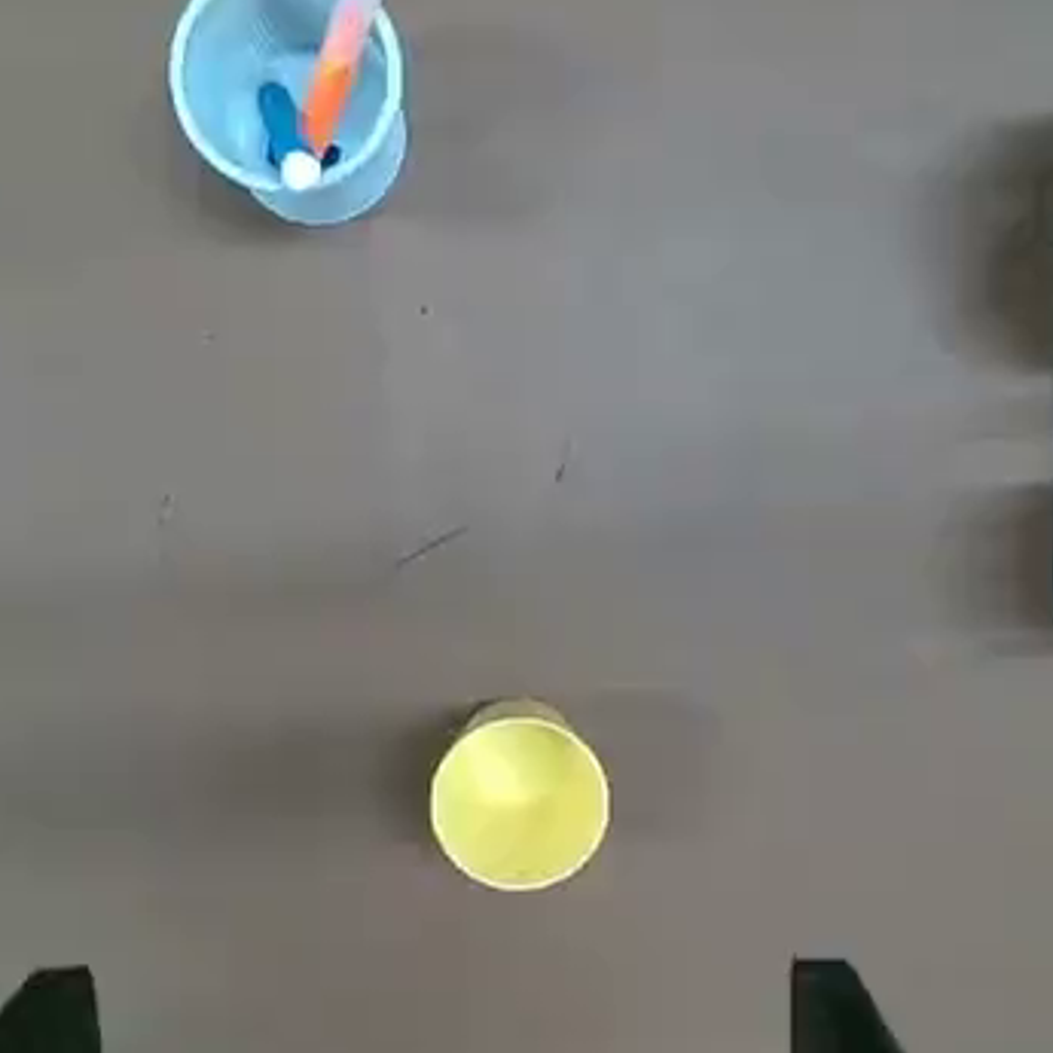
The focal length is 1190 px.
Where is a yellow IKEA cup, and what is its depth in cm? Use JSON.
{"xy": [517, 795], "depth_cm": 53.4}
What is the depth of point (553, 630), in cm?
58.0
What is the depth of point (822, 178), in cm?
55.6
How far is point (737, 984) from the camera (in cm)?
60.1
